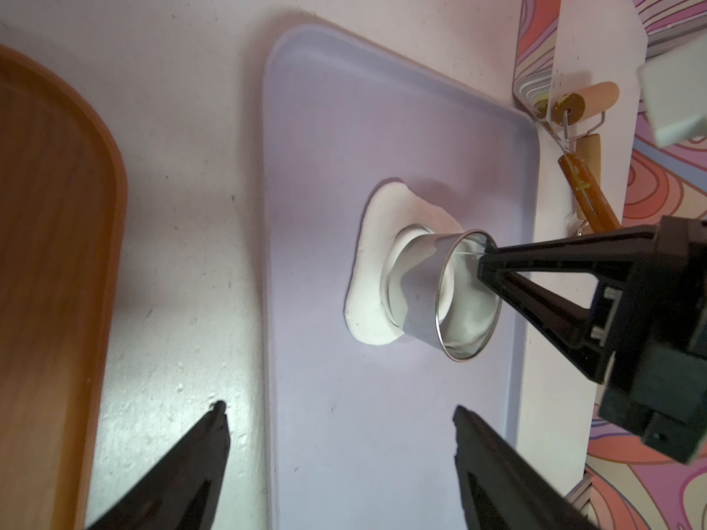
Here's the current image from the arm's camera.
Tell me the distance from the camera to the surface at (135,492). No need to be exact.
61 millimetres
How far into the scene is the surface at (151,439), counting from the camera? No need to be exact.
125 millimetres
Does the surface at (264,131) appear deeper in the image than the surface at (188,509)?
Yes
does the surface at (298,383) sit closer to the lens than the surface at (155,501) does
No
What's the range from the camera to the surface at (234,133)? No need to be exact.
131 millimetres
